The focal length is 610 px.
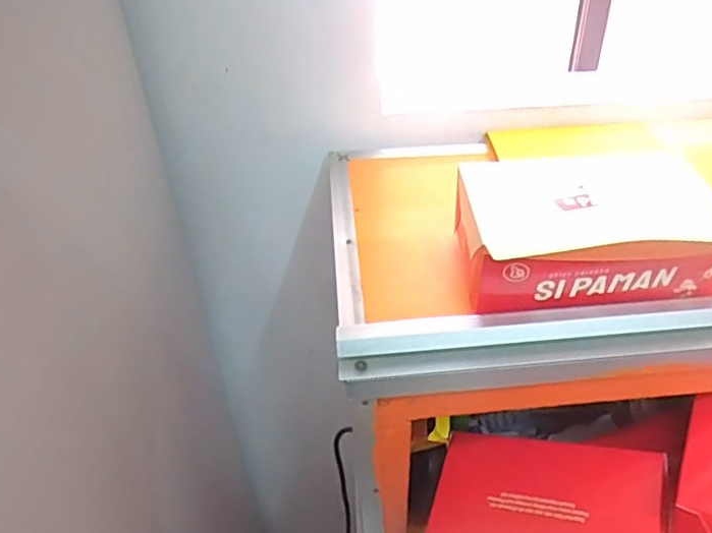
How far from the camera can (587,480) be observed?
1.489 ft

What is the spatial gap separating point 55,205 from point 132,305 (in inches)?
7.36

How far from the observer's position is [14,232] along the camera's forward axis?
483 millimetres

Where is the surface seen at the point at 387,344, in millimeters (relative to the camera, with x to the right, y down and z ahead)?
(21, 52, 407)

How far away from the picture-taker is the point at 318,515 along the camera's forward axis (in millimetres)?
1080

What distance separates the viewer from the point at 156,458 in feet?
2.673

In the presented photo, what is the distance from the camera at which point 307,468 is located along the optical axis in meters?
1.025

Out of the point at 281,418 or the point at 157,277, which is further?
the point at 281,418

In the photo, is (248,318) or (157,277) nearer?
(157,277)

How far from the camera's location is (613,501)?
0.435 m

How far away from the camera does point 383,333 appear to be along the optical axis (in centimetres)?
41.0

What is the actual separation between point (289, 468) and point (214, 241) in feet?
1.541

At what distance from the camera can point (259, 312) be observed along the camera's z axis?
2.640ft

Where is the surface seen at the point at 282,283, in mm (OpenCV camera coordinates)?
(-90, 21, 763)

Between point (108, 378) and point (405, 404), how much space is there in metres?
0.413

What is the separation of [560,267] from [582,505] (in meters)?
0.191

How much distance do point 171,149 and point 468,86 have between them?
308mm

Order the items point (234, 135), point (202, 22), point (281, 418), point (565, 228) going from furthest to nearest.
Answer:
1. point (281, 418)
2. point (234, 135)
3. point (202, 22)
4. point (565, 228)

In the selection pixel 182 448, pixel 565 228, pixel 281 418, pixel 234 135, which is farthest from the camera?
pixel 281 418

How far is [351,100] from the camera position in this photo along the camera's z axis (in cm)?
70.6

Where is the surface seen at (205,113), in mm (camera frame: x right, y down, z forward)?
(-153, -156, 631)

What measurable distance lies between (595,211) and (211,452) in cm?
69.5

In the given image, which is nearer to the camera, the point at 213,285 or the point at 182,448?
the point at 213,285
